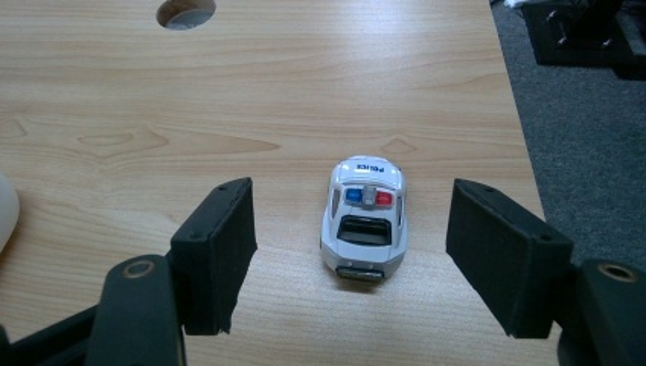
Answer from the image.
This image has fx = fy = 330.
- Could you tell me whether the white toy police car would fit into a gap 1.8 centimeters wide? (yes/no)
- No
